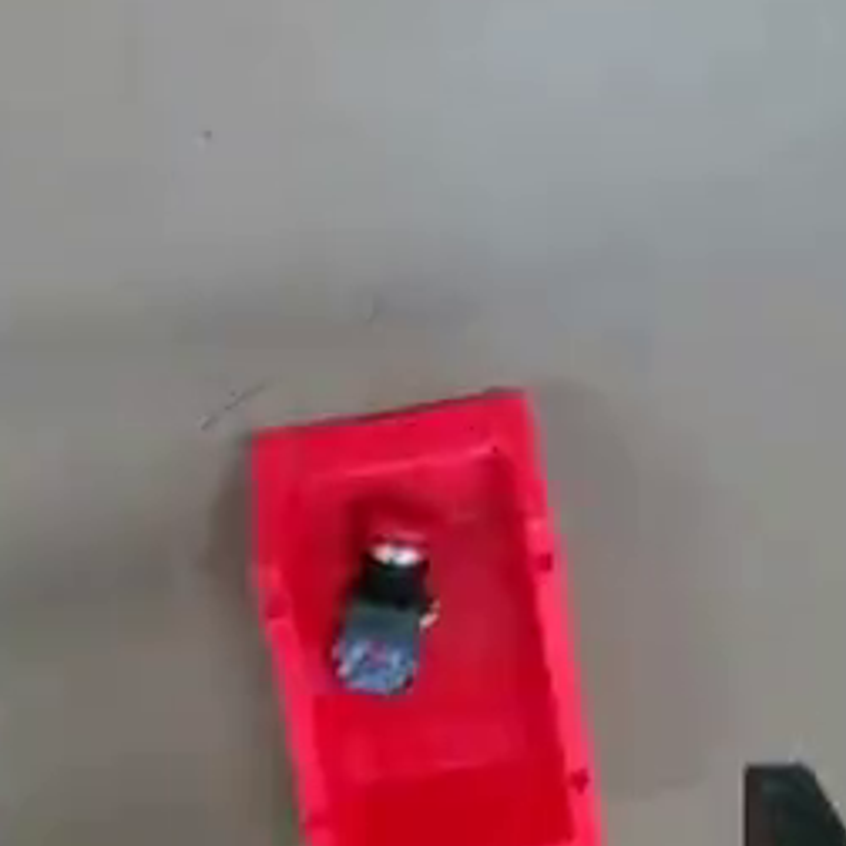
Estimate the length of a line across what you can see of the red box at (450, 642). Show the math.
Real size ≈ 11.5 cm
Opposite edges: (277, 671), (565, 623)
Size in the image = √((565 - 277)² + (671 - 623)²) = 292 px
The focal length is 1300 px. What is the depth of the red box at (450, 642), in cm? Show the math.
Distance from the camera = focal length × real size / size in the image = 1300 × 11.5 / 292 = 51.2 cm
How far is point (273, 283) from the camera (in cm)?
55.0
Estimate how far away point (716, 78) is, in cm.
54.0
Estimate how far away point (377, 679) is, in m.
0.550
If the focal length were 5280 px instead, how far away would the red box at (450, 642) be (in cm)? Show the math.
Distance from the camera = focal length × real size / size in the image = 5280 × 11.5 / 292 = 207.9 cm
